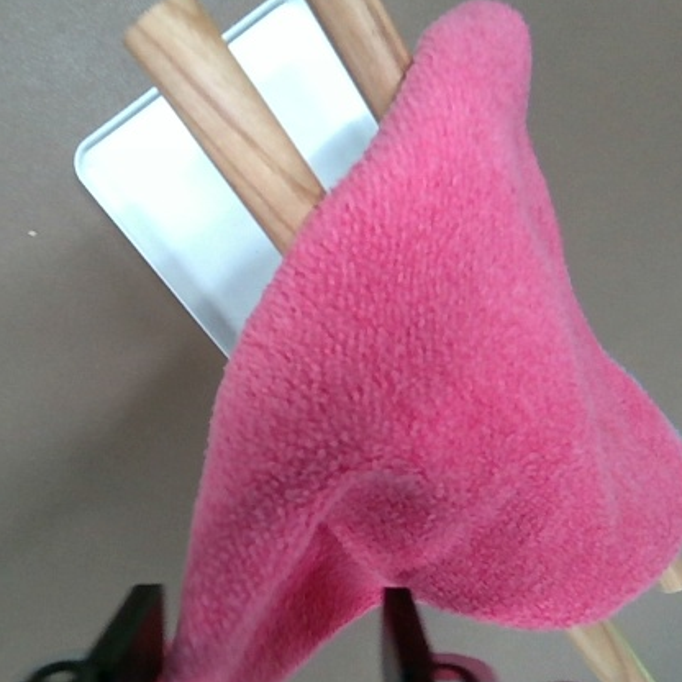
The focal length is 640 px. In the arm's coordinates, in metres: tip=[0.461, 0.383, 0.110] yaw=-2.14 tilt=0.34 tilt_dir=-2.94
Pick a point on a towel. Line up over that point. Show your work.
Towel: at (427, 427)
Where the gripper would land: (273, 617)
Gap right in the image ≈ 0.027 m
Gap up in the image ≈ 0.064 m
Image right, in the arm's axes = (cos(yaw), sin(yaw)) = (cos(-2.14), sin(-2.14)) = (-0.539, -0.842)
Image up, in the arm's axes = (-sin(yaw), cos(yaw)) = (0.842, -0.539)
Move = gap right × image right + gap up × image up = 0.027 × (-0.539, -0.842) + 0.064 × (0.842, -0.539) = (0.039, -0.057) m
Goal = tip + move = (0.461, 0.383) + (0.039, -0.057) = (0.500, 0.326) m
Length of the move = √(0.039² + (-0.057)²) = 0.069 m
Lined up before moving (within 0.02 m)? 0.069 ≥ 0.02, so no
